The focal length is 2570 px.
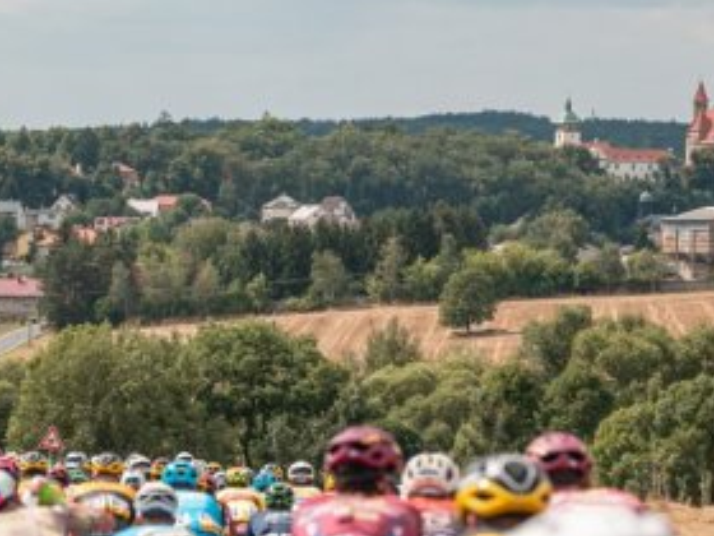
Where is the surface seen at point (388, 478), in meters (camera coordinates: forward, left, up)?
(10.83, -0.13, -0.89)

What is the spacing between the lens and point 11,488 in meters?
14.2

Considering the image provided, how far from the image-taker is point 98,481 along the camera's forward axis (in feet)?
71.0

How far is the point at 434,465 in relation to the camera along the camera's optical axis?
1318cm

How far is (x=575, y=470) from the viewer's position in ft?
34.3

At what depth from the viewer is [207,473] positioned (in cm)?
2985

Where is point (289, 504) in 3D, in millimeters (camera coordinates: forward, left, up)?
(21808, 576, -2008)

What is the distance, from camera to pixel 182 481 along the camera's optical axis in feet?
60.7

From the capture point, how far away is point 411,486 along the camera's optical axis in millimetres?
13263

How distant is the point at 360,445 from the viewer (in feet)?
34.2

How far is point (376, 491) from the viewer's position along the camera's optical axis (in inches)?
410

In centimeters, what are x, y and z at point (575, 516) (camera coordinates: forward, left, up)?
(459, -39, -45)
